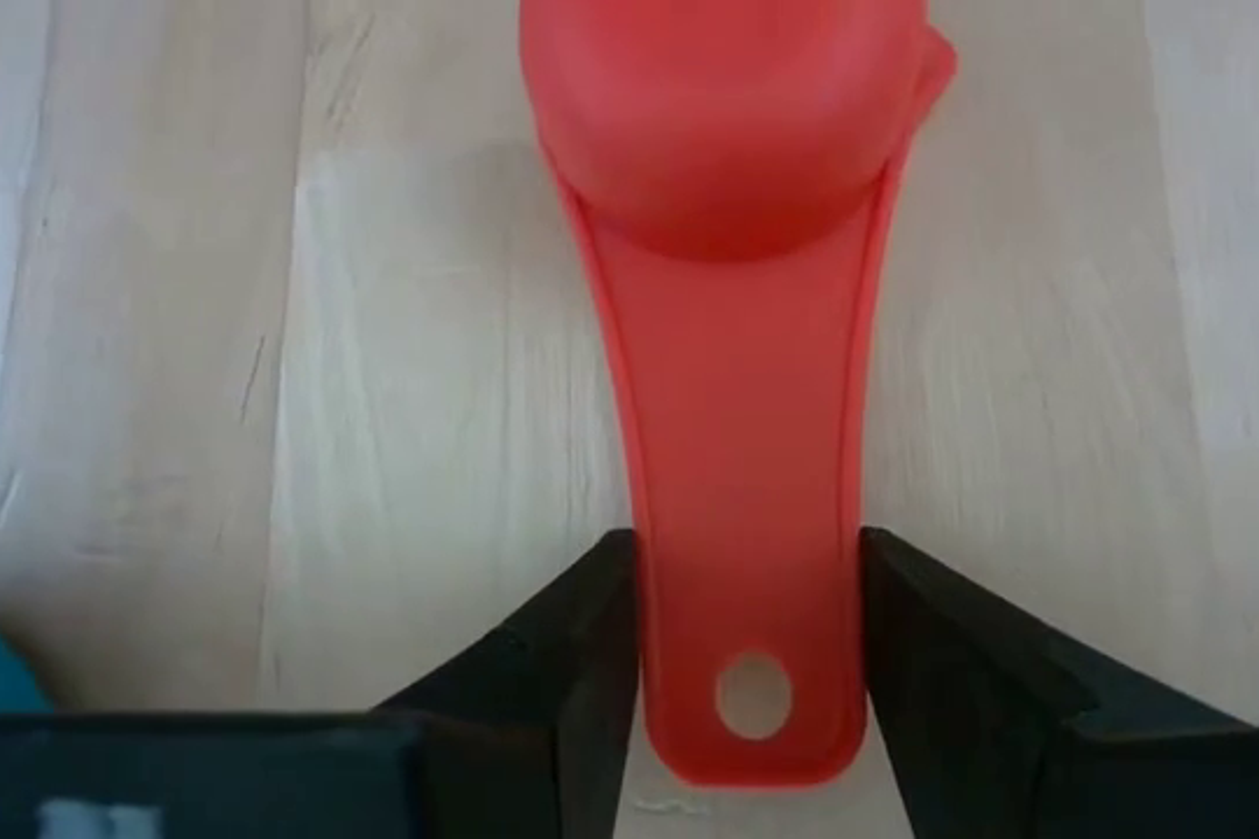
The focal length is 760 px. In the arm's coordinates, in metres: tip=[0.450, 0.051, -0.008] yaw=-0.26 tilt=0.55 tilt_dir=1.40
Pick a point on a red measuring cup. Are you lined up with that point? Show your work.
Red measuring cup: at (728, 108)
Where the gripper would land: (745, 558)
Error right in the image ~ -0.002 m
Error up in the image ~ 0.053 m
Image right, in the arm's axes = (cos(yaw), sin(yaw)) = (cos(-0.26), sin(-0.26)) = (0.966, -0.257)
Image up, in the arm's axes = (-sin(yaw), cos(yaw)) = (0.257, 0.966)
Move = error right * image right + error up * image up = -0.002 * (0.966, -0.257) + 0.053 * (0.257, 0.966) = (0.012, 0.052) m
Target = tip + move = (0.450, 0.051) + (0.012, 0.052) = (0.462, 0.103) m
Distance to move = sqrt(0.012**2 + 0.052**2) = 0.053 m
Lined up (within 0.02 m)? 0.053 >= 0.02, so no
